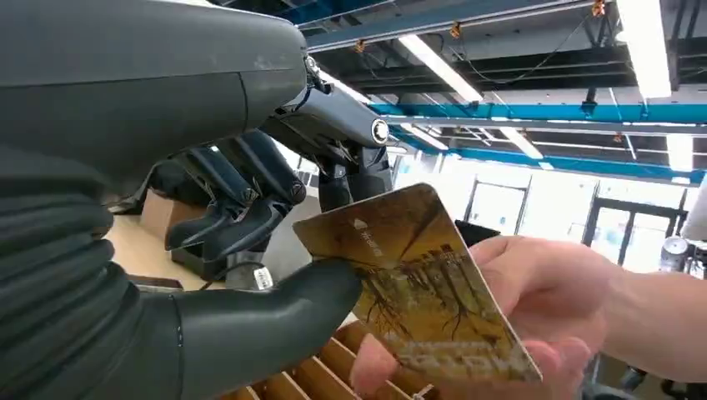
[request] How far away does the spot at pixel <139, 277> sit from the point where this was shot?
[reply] About 25.7 in.
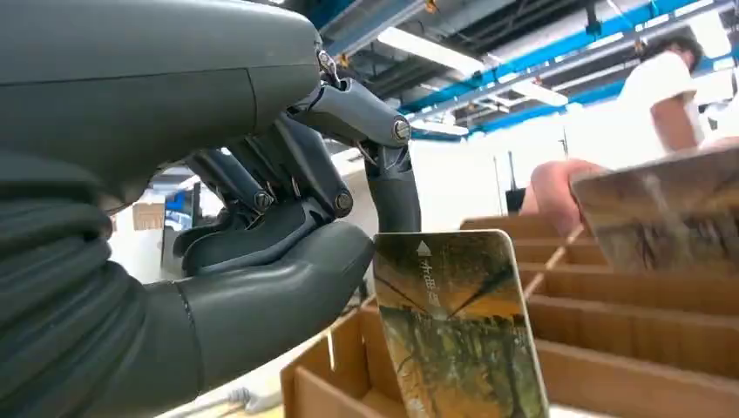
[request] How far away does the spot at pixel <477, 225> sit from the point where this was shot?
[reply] About 10.8 in.
